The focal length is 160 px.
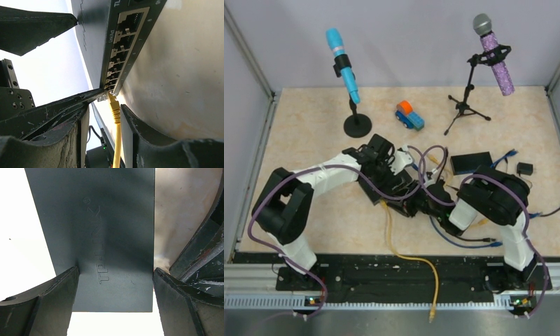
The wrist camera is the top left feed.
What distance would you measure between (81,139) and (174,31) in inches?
3.16

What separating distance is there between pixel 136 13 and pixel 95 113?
1.921 ft

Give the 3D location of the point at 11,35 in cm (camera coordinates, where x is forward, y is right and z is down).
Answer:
(13.9, -9.2, -4.5)

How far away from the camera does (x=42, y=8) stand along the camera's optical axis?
574mm

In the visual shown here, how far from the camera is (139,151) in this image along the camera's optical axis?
6.4cm

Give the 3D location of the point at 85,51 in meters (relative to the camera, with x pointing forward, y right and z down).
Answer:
(0.159, -0.027, -0.034)

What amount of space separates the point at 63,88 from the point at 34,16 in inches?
21.85

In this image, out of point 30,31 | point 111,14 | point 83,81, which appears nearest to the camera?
point 111,14

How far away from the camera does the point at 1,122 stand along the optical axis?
0.096 metres

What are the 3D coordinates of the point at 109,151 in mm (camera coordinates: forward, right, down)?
(414, -8, 182)

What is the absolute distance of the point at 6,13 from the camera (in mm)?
125

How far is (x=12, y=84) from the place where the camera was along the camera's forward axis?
0.158 meters

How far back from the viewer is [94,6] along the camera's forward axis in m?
0.086

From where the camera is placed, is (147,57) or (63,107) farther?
(63,107)

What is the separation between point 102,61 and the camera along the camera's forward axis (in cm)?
10.2

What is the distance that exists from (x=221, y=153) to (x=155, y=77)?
6.1cm

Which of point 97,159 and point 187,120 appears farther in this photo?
point 97,159

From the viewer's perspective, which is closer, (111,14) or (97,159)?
(111,14)

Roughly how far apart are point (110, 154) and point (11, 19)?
379mm

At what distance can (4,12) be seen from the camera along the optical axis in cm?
12.4

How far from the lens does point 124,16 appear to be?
6.9cm

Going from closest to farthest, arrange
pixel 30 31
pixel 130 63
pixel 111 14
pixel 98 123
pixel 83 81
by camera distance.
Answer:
pixel 111 14 < pixel 130 63 < pixel 30 31 < pixel 98 123 < pixel 83 81

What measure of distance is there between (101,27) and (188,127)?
0.219ft
